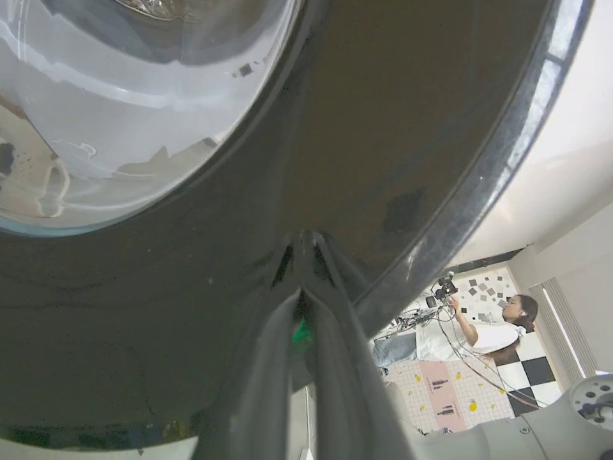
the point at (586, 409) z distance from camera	28.7 centimetres
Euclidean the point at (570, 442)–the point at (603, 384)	6.6 centimetres
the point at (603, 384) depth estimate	29.3 centimetres
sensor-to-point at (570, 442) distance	27.7 centimetres
